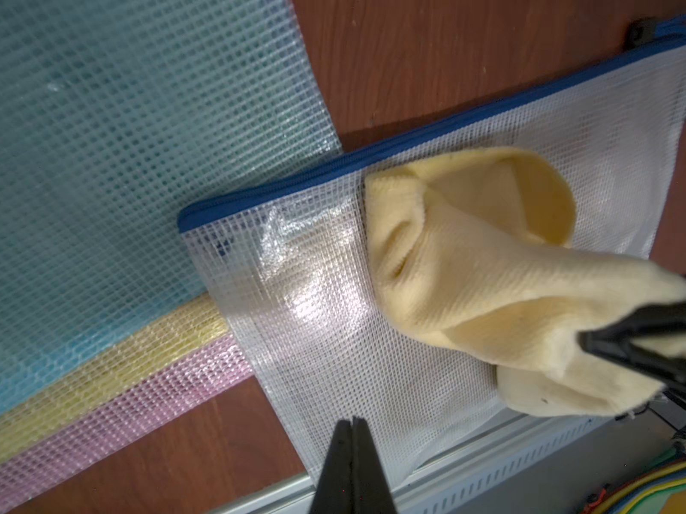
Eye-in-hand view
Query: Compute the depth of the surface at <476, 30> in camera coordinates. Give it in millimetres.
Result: Roughly 128 mm
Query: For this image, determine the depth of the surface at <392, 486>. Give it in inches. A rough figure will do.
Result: Roughly 9 in
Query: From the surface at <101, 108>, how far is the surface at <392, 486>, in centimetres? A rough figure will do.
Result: Roughly 28 cm
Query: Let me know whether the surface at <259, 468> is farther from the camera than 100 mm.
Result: Yes
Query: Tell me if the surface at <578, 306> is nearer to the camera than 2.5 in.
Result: No
